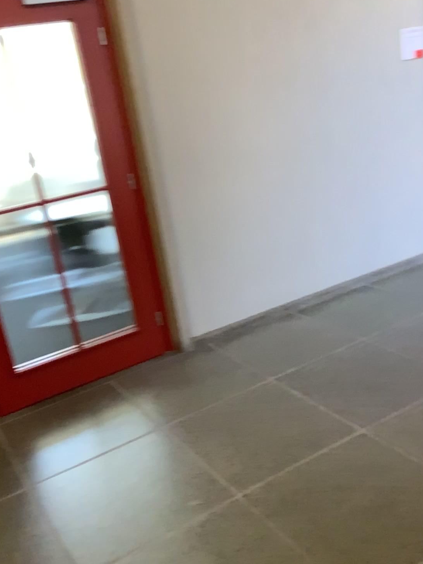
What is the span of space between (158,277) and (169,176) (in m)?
0.62

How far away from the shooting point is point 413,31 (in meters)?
4.24

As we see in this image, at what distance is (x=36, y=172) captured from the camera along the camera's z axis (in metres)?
3.23

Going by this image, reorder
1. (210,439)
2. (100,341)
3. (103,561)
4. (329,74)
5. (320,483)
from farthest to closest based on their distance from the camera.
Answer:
(329,74), (100,341), (210,439), (320,483), (103,561)

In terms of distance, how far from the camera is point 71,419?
325cm

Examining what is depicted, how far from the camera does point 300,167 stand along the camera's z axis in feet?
13.5

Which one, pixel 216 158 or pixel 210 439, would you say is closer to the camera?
pixel 210 439

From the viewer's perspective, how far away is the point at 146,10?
3.37 meters

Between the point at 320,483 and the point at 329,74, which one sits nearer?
the point at 320,483

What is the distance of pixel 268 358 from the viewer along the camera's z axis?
3.60m

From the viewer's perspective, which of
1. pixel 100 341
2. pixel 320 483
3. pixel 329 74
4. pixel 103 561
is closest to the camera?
pixel 103 561

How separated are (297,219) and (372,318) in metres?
0.83

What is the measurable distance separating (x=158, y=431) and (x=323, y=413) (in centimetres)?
81

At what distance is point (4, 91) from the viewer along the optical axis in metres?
3.07

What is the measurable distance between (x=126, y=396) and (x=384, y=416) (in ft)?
4.59

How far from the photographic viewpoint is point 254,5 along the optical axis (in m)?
3.68

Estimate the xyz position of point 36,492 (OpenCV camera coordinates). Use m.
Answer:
(-0.77, 0.92, 2.68)

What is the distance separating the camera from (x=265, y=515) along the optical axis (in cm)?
233

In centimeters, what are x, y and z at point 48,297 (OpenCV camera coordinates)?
(-92, 9, 343)

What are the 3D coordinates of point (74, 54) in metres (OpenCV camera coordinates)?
(-0.72, -1.19, 3.21)

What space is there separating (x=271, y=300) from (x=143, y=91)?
5.32 feet

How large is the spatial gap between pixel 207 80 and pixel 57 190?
1118 millimetres
